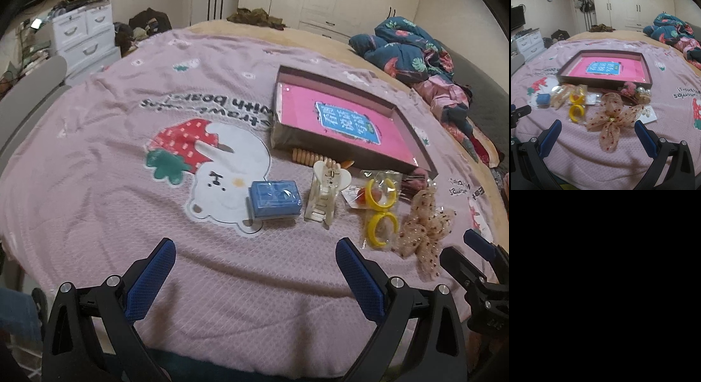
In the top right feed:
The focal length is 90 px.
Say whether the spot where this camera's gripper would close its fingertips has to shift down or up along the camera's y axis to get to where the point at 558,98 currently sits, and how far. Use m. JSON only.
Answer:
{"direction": "up", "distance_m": 0.029}

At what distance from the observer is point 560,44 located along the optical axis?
0.662m

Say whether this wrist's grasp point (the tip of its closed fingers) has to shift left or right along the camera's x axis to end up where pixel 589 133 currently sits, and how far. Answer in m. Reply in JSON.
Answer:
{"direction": "left", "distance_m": 0.022}

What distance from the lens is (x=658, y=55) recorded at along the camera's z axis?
41.8 cm

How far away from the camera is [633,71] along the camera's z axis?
322 millimetres

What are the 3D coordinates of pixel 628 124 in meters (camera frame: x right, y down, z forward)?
(0.040, 0.051, 0.149)

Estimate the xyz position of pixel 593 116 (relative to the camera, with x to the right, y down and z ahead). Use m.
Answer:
(-0.027, 0.049, 0.195)

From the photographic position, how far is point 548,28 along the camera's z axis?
1.448 metres

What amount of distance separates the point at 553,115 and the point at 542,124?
0.037 m

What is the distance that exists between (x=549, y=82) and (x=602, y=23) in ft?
8.681

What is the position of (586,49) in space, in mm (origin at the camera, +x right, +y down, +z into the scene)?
(-113, -283, 491)

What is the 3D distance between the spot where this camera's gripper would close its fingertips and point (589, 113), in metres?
0.078

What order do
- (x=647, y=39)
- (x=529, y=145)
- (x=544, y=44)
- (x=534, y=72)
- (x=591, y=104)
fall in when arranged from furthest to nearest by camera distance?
(x=544, y=44)
(x=647, y=39)
(x=534, y=72)
(x=591, y=104)
(x=529, y=145)

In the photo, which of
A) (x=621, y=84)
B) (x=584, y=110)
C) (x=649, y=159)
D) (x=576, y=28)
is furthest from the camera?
(x=576, y=28)

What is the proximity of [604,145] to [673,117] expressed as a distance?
182 millimetres

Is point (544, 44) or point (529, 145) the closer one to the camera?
point (529, 145)

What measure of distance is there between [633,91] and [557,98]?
0.194m

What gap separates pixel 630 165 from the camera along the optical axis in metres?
0.116

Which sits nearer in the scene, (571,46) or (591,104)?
(591,104)

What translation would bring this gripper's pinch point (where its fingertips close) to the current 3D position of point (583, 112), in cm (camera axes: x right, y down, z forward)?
(-3.7, -0.2, 5.3)

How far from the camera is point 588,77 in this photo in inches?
9.56

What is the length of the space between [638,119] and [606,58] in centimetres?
32.7

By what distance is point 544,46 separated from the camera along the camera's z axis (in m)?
1.187

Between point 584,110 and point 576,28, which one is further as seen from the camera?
point 576,28

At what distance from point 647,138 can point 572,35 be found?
139.29 inches

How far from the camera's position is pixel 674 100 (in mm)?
213

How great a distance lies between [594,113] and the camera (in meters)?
0.201
